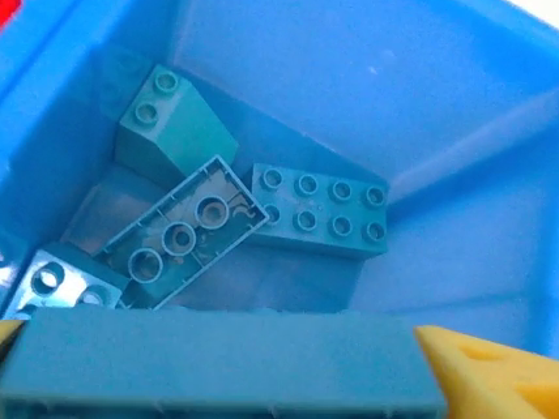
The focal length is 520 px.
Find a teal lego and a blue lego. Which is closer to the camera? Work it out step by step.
Teal lego: pixel (171, 131), depth ~ 20.5 cm
Blue lego: pixel (192, 392), depth ~ 6.9 cm
Comparison: 6.9 < 20.5
Answer: blue lego
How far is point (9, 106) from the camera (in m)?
0.116
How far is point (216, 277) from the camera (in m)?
0.222
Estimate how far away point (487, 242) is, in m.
0.165
